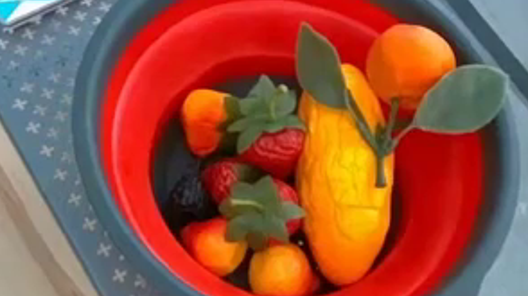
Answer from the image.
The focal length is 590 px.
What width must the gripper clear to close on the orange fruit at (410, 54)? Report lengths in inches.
1.5
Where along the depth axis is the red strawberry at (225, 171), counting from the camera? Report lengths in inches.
11.5
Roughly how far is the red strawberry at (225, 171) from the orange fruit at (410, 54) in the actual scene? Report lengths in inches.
4.1
